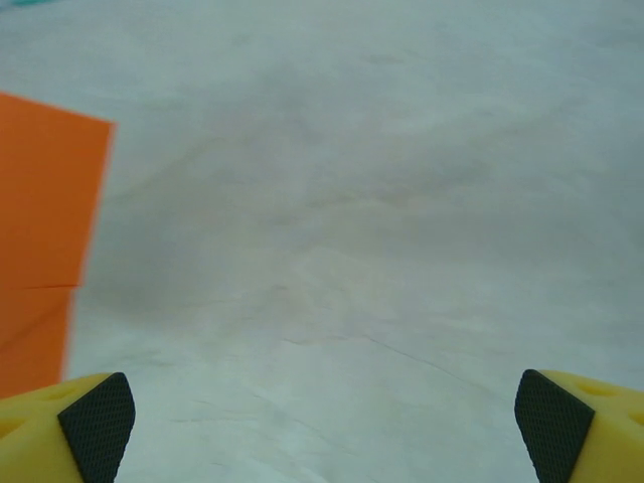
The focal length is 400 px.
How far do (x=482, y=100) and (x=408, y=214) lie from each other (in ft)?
0.416

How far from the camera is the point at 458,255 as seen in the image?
1.036 ft

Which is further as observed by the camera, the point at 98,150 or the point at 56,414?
the point at 98,150

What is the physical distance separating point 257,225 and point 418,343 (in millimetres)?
181

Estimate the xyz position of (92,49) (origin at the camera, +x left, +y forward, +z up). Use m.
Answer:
(0.316, 0.549, 0.271)

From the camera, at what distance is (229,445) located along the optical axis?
12.60 inches

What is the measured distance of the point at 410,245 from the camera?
0.330 metres

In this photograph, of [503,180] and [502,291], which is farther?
[503,180]

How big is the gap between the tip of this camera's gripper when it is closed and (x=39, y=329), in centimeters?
19.3

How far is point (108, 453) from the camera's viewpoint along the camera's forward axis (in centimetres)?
8.4

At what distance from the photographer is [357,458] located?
0.952 feet

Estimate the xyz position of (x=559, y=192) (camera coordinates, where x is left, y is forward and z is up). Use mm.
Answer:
(-191, 308, 40)

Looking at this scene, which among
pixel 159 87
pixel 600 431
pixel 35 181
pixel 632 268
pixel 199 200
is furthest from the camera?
pixel 159 87

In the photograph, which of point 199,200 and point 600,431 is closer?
point 600,431

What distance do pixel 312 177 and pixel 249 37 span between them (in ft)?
0.701

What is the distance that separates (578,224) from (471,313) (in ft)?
0.345

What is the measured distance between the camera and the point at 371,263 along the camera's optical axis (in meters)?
0.334

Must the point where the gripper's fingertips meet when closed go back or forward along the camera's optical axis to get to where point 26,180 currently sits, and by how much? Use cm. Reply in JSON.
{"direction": "forward", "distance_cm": 9.7}

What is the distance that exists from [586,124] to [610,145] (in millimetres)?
25

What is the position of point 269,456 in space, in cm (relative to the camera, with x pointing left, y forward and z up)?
(3.8, 30.9, -16.8)

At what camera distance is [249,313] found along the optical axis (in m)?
0.353

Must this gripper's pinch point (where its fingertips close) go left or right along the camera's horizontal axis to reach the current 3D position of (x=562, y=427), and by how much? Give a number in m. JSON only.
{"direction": "right", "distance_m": 0.046}

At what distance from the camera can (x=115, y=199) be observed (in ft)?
1.459

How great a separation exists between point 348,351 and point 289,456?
9.2cm

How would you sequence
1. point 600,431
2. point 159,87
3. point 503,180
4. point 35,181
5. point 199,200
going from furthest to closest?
point 159,87, point 199,200, point 503,180, point 35,181, point 600,431

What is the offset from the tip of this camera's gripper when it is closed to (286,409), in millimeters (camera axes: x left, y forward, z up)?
(26, 224, -98)

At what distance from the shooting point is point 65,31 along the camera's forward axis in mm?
584
